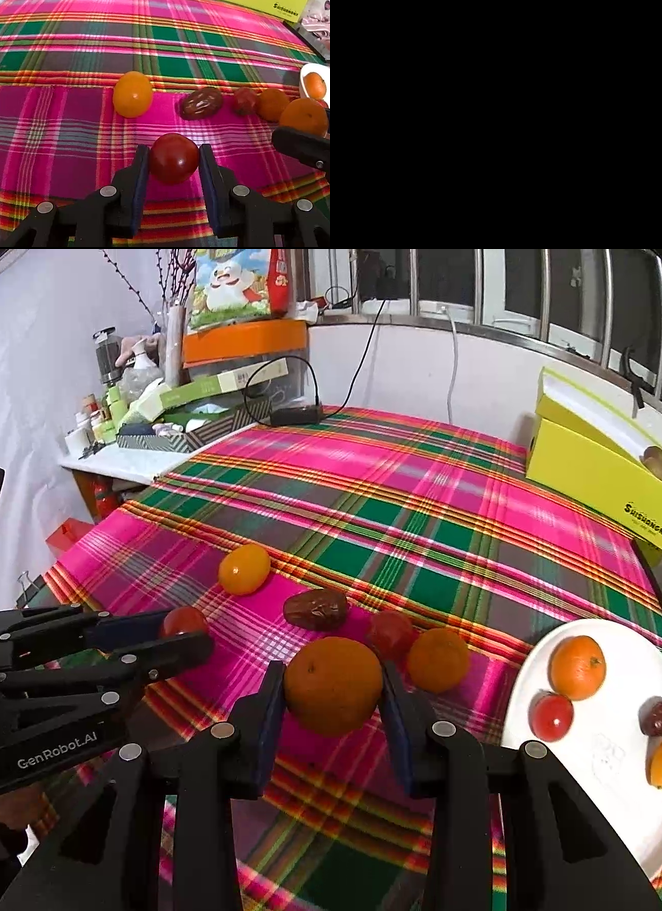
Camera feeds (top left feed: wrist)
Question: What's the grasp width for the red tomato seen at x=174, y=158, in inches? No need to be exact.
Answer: Roughly 1 in

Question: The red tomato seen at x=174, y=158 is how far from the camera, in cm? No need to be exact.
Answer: Roughly 11 cm

